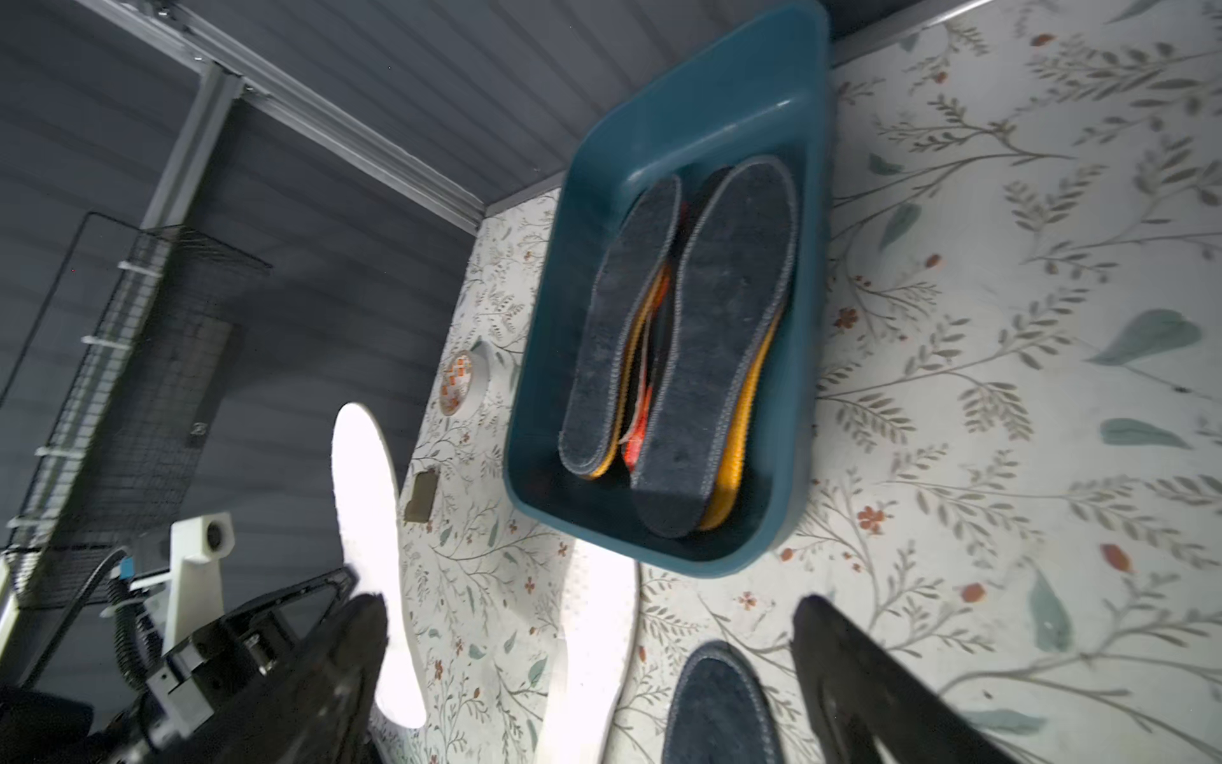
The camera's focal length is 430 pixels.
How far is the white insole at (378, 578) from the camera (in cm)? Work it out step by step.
Real size ≈ 22.6 cm
Edges: (354, 403), (398, 724)
Apparent size = √((398 - 354)² + (724 - 403)²) = 324 px
Distance = focal length · real size / apparent size = 430 · 22.6 / 324 = 30.0 cm
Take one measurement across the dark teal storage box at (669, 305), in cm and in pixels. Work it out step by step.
Real size ≈ 34.7 cm
Edges: (649, 563), (690, 60)
Apparent size = √((690 - 649)² + (563 - 60)²) = 505 px
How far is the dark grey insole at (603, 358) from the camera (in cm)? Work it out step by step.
Real size ≈ 25.1 cm
Edges: (570, 470), (658, 181)
Apparent size = √((658 - 570)² + (470 - 181)²) = 302 px
Distance = focal length · real size / apparent size = 430 · 25.1 / 302 = 35.7 cm
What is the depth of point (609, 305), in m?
0.375
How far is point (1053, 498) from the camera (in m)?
0.188
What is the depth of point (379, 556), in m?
0.299
